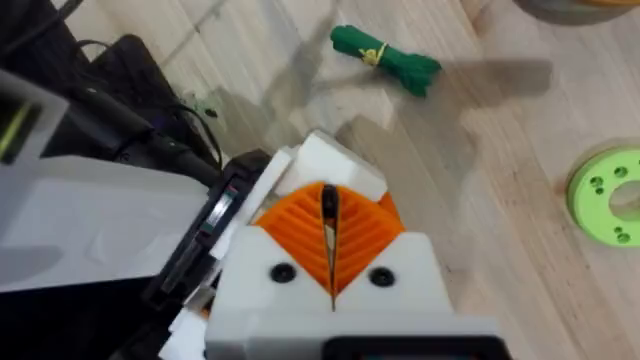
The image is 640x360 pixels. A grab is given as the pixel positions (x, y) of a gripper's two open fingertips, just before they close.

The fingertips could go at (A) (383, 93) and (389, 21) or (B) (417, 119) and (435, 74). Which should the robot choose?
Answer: A

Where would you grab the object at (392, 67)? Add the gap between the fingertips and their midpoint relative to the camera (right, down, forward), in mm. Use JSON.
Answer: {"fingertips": [[375, 79], [395, 33]], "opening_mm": 44, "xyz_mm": [56, -109, 338]}

